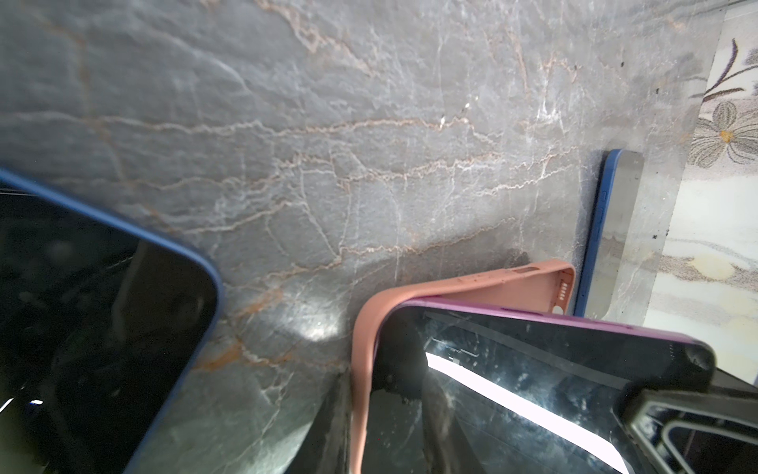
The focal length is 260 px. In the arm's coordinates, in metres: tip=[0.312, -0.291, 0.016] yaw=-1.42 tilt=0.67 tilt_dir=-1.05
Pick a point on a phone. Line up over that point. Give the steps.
Phone: at (533, 369)
Going straight down, the gripper lands at: (385, 386)
Error right in the image: about 0.049 m
Error up in the image: about 0.000 m
Image right, in the arm's axes = (cos(yaw), sin(yaw)) = (cos(-1.42), sin(-1.42)) = (0.150, -0.989)
Image up, in the arm's axes = (-sin(yaw), cos(yaw)) = (0.989, 0.150)
Move = error right * image right + error up * image up = 0.049 * (0.150, -0.989) + 0.000 * (0.989, 0.150) = (0.007, -0.048) m
Target = tip + move = (0.312, -0.291) + (0.007, -0.048) = (0.319, -0.339) m
Length of the move = sqrt(0.007^2 + (-0.048)^2) = 0.049 m
Already lined up (within 0.02 m)? 0.049 >= 0.02, so no
